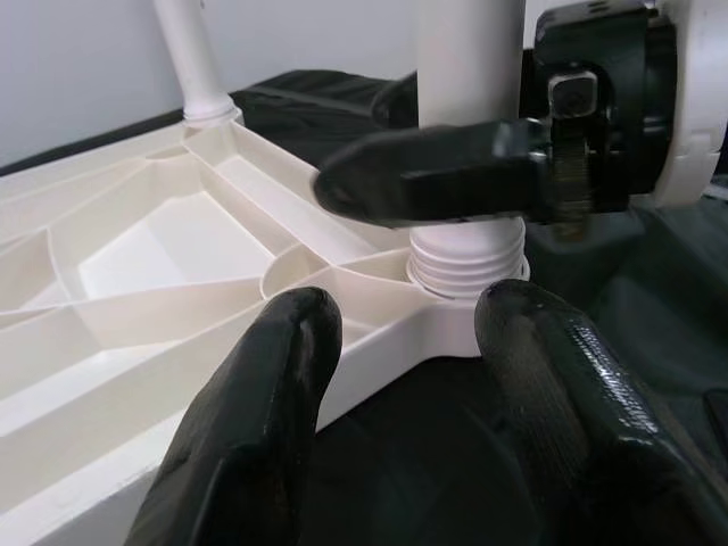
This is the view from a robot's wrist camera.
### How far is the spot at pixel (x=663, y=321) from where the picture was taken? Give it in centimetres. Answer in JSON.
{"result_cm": 20.6}

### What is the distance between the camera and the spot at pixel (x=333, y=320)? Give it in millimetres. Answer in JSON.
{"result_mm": 92}

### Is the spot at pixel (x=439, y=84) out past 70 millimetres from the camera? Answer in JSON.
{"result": true}

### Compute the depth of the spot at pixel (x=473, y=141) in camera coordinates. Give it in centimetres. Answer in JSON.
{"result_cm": 10.8}

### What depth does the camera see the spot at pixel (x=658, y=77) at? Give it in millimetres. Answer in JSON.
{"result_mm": 102}

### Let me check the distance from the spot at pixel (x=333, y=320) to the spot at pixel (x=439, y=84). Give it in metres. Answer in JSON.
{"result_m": 0.079}

